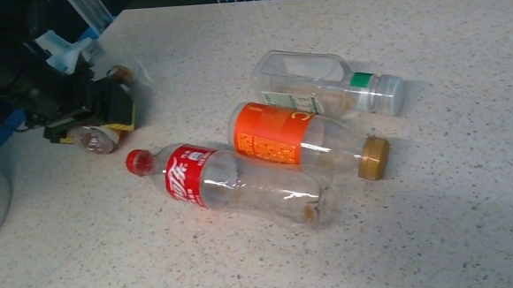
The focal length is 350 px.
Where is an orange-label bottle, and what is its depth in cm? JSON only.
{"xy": [268, 132], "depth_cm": 33.5}
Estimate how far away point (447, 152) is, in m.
0.331
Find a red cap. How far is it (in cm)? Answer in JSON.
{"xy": [140, 158], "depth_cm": 39.2}
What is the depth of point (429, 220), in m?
0.301
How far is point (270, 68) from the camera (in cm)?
38.7
